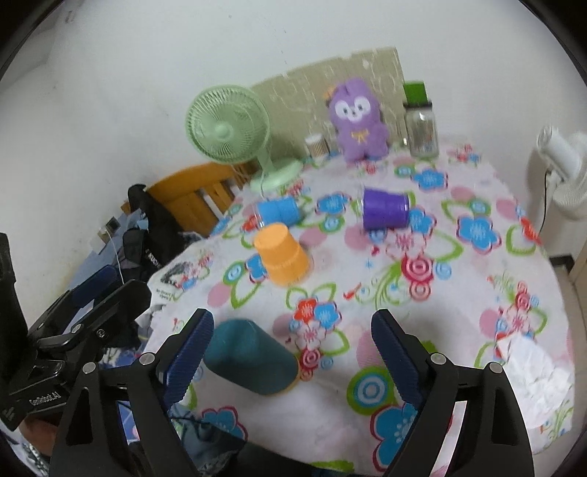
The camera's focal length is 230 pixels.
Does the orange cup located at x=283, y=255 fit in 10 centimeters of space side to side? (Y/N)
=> Y
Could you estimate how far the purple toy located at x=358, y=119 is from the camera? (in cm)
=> Looks like 47.1 centimeters.
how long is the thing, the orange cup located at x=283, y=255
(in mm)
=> It's 94 millimeters long.
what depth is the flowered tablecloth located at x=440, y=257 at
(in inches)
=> The flowered tablecloth located at x=440, y=257 sits about 10.6 inches away.
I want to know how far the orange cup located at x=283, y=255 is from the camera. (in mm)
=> It's 311 millimeters away.
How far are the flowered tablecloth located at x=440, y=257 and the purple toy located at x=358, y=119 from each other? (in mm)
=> Just about 391 millimeters.
